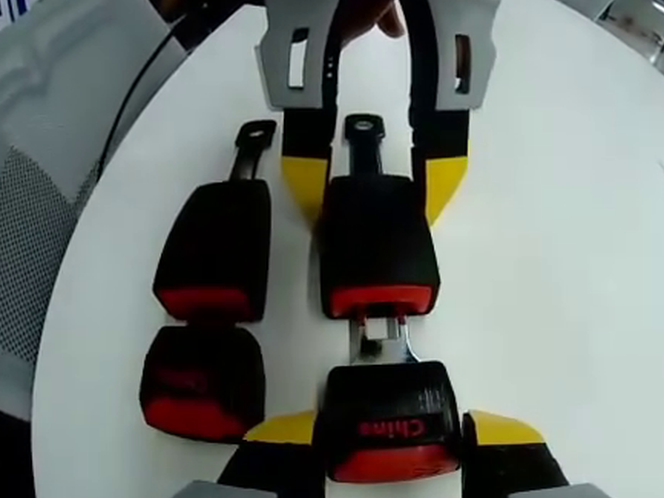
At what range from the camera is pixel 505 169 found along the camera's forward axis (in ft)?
0.648

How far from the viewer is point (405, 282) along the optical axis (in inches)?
4.94

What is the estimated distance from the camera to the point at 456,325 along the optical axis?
14.6 centimetres

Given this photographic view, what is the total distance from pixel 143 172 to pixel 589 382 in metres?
0.330

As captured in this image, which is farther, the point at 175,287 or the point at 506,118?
the point at 506,118

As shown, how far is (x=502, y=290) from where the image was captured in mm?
156

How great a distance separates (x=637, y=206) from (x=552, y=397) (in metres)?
0.194

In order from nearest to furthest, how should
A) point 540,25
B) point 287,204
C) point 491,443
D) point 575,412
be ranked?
point 491,443 < point 575,412 < point 287,204 < point 540,25

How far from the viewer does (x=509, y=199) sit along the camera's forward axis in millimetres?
184

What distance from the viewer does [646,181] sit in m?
0.194

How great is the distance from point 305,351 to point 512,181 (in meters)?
0.170

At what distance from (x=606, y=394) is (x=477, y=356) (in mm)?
86

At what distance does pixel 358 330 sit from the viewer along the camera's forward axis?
13.9 centimetres

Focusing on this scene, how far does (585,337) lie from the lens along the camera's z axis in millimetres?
136

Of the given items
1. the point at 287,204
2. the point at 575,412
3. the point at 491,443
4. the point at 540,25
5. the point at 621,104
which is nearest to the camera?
the point at 491,443

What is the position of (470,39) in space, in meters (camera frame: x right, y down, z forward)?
(0.051, -0.086, 0.102)

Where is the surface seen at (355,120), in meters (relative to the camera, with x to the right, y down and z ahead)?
(0.014, -0.089, 0.212)

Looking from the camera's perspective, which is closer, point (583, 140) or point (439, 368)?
point (439, 368)

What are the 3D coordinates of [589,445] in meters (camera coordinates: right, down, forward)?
(0.127, 0.097, 0.102)

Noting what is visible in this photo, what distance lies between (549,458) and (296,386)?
0.104 m

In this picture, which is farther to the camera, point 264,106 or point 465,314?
point 264,106

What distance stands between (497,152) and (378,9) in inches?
5.32

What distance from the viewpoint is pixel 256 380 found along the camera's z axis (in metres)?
0.117
